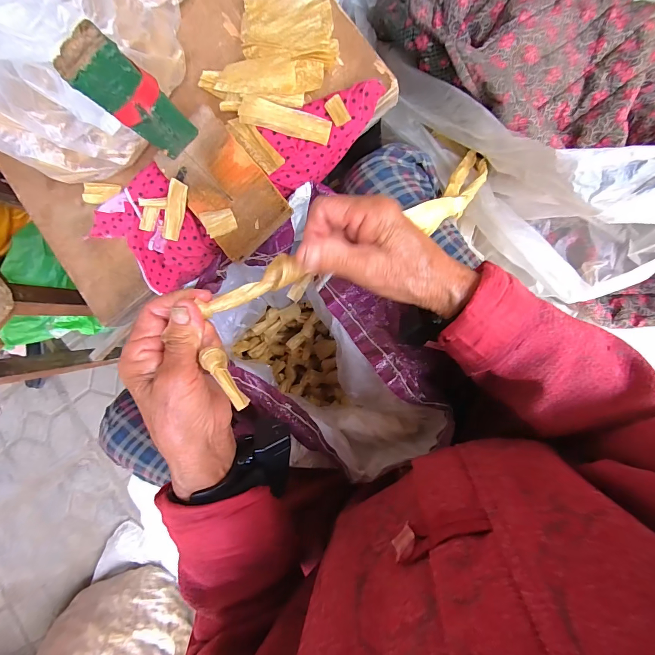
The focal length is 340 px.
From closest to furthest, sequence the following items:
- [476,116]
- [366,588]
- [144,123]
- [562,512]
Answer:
1. [562,512]
2. [366,588]
3. [144,123]
4. [476,116]

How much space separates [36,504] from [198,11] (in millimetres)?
1212

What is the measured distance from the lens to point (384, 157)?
34.4cm

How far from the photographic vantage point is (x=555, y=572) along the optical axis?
0.152 meters

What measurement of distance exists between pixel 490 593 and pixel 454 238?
294 millimetres

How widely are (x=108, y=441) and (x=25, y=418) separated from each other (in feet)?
2.768

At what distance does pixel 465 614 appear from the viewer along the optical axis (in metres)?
0.148

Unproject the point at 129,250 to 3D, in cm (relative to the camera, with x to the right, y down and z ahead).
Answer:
(-21.3, -8.3, 36.9)

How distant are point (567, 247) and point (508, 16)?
379 millimetres

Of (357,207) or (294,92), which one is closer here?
(357,207)

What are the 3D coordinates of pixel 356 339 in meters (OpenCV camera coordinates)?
(0.030, 0.013, 0.351)

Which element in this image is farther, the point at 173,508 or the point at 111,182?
the point at 111,182

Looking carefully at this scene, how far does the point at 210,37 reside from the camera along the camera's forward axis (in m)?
0.345

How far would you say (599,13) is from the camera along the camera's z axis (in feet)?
1.818

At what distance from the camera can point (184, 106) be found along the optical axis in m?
0.356

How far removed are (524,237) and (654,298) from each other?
320 millimetres

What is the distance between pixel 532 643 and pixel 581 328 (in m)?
0.196

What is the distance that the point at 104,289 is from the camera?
0.379m

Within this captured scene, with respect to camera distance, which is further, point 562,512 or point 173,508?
point 173,508

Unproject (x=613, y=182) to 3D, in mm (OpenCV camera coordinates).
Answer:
(287, -146, 345)

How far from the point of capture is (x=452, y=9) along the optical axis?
0.562 meters

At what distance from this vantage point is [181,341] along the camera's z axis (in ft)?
0.763

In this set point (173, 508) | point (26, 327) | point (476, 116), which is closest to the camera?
point (173, 508)
